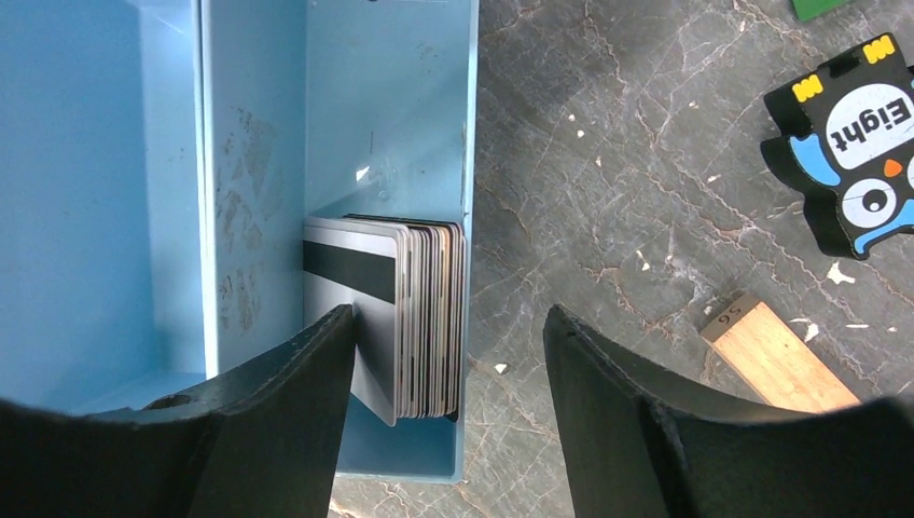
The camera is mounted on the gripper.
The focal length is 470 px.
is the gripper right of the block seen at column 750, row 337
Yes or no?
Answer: No
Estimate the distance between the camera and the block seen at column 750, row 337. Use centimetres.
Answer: 17.7 centimetres
